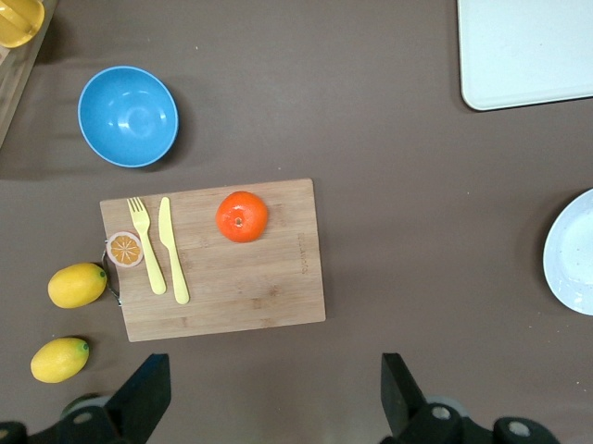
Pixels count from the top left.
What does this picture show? A robot gripper's view of a grey-brown surface with a wooden cutting board holding a tomato, a citrus slice and a yellow fork and knife, surrounded by two lemons, a blue bowl, a white plate, a white tray-like item and part of a yellow cup.
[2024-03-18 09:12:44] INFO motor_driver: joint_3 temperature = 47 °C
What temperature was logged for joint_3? 47 °C
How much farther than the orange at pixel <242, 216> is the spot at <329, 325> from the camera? Just about 4.1 inches.
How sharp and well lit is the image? It is evenly lit and mostly in focus, with soft shadows.
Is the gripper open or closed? The gripper is open, with its two black fingers wide apart.
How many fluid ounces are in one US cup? 8 fluid ounces
